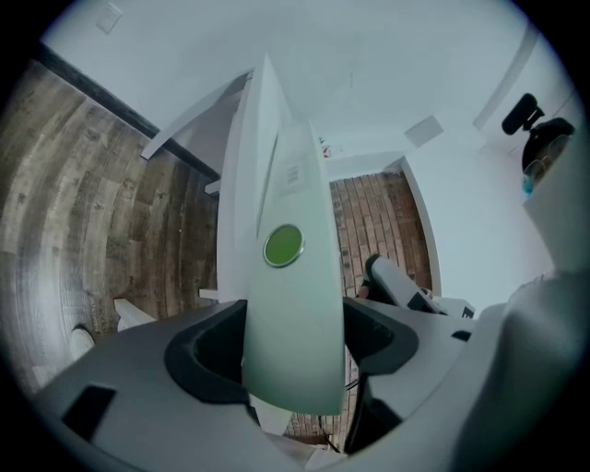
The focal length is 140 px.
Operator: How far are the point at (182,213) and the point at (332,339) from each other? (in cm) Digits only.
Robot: 96.9
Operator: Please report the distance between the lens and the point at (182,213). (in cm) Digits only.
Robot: 71.0
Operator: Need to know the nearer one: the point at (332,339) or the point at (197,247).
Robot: point at (332,339)
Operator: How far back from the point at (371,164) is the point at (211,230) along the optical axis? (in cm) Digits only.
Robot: 12.2
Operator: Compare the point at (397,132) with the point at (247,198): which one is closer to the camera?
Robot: point at (247,198)
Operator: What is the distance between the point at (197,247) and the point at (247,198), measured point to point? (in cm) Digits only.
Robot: 89.8
